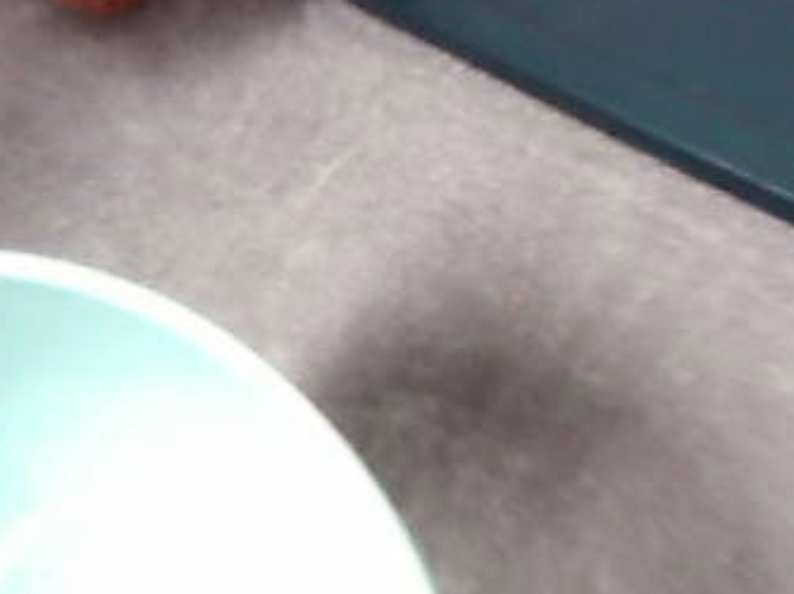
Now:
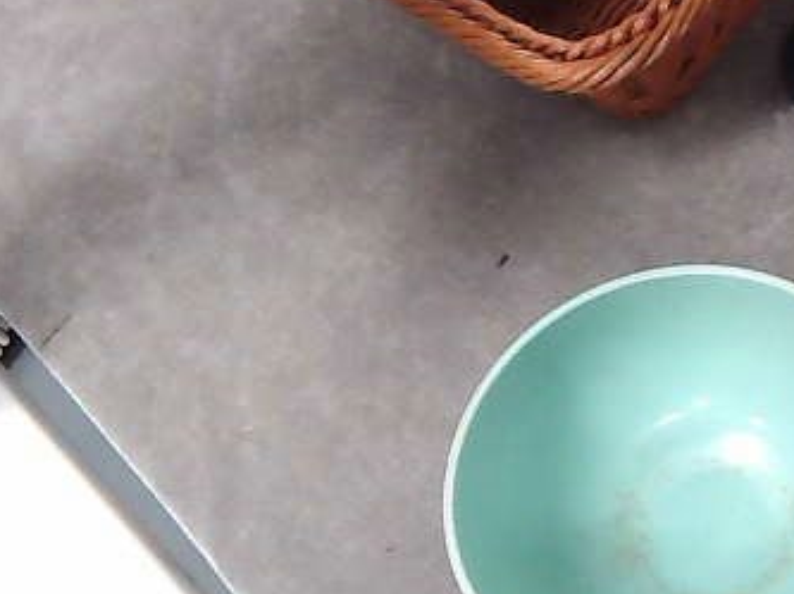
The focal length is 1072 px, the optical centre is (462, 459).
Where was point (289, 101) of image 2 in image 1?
out of view
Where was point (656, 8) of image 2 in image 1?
out of view
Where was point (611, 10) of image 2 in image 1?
out of view
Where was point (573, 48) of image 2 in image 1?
out of view
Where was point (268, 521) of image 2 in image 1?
out of view
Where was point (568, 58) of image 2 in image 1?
out of view
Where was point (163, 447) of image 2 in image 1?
out of view
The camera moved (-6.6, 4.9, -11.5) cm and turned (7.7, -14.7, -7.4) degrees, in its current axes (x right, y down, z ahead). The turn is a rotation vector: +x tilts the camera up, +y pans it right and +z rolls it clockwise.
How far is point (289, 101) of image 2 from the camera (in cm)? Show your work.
In image 1: out of view, so can't triangulate
Depth by eye ≈ 46.7 cm
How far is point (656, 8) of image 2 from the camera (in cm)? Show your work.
In image 1: out of view, so can't triangulate
Depth by eye ≈ 31.9 cm
